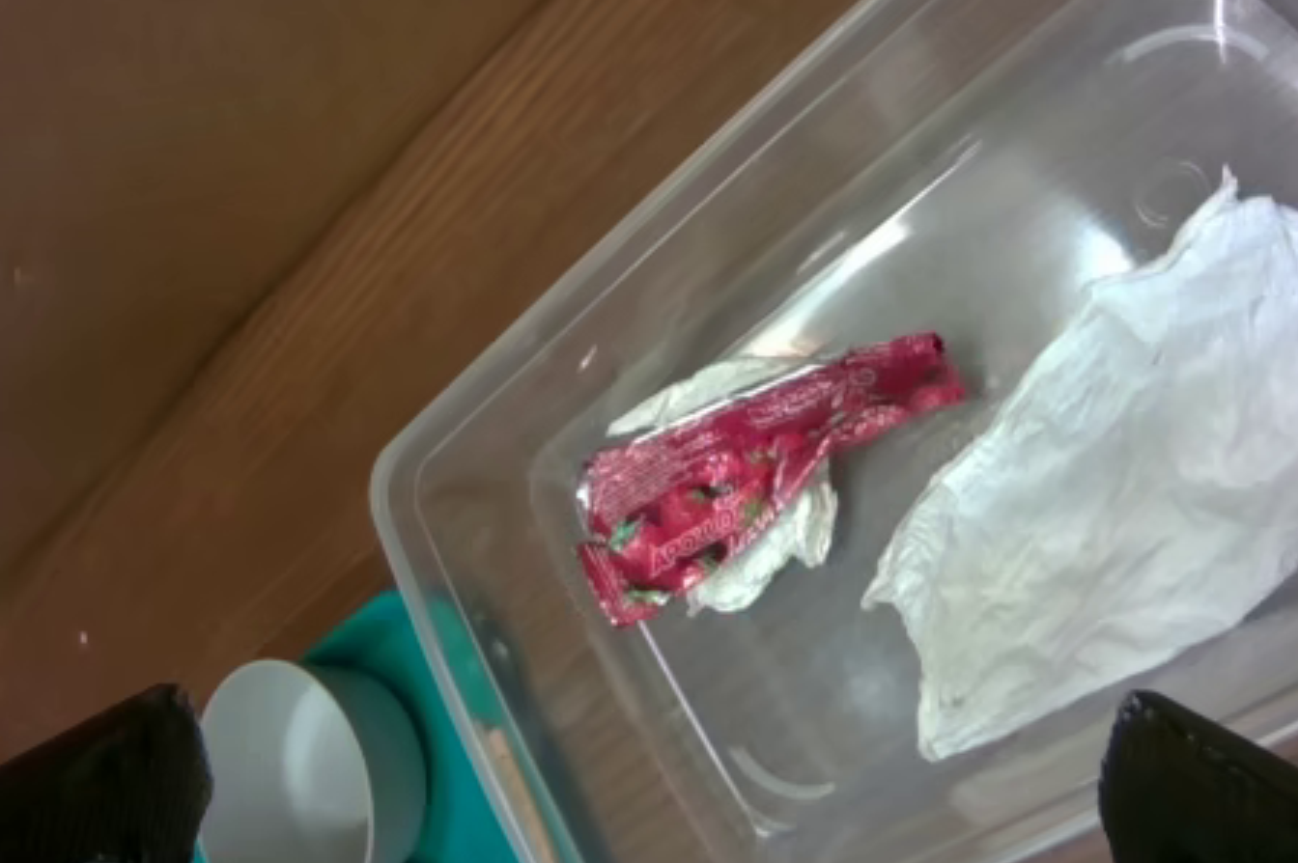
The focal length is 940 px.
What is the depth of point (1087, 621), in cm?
26.8
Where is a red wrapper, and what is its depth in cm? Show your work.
Position in the image: (688, 490)
Edge pixels: (584, 562), (910, 336)
Size in pixels = sqrt((910 - 584)^2 + (562 - 336)^2) = 397 px
True size: about 13.0 cm
Distance from the camera = focal length * true size / size in pixels = 940 * 13.0 / 397 = 30.8 cm
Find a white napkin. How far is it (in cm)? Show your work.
Position in the image: (1232, 389)
Edge pixels: (1033, 365), (1265, 597)
Size in pixels = sqrt((1265 - 1033)^2 + (597 - 365)^2) = 328 px
True size: about 9.0 cm
Distance from the camera = focal length * true size / size in pixels = 940 * 9.0 / 328 = 25.8 cm
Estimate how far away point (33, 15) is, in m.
0.321
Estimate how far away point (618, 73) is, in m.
0.401
